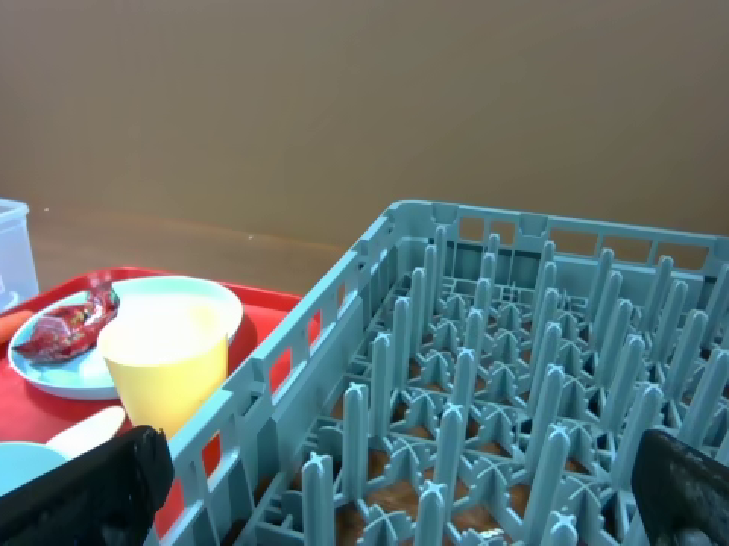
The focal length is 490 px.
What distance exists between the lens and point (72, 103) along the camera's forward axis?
2.405 ft

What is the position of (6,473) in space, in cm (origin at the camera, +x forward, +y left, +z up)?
(27.5, 19.1, -10.8)

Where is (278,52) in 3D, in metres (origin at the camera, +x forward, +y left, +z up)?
(0.604, 0.103, 0.269)

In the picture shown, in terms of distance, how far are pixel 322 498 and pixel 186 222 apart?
0.598 metres

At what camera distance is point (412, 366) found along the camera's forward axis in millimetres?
410

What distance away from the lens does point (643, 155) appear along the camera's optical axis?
0.513m

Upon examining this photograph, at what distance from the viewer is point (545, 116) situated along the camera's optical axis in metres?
0.530

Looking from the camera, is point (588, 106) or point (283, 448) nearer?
point (283, 448)

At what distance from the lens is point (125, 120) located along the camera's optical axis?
0.713 meters

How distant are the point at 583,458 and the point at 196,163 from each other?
0.606m

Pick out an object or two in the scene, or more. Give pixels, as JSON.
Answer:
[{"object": "small yellow cup", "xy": [166, 357]}]

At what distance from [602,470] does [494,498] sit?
0.077 meters

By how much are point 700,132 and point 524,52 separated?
0.664ft

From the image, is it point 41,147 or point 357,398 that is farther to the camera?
point 41,147

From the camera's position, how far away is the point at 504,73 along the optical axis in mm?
529

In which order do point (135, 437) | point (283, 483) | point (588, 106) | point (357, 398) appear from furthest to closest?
point (588, 106)
point (283, 483)
point (357, 398)
point (135, 437)

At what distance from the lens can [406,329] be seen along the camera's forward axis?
0.383m

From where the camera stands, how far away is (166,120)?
0.691m
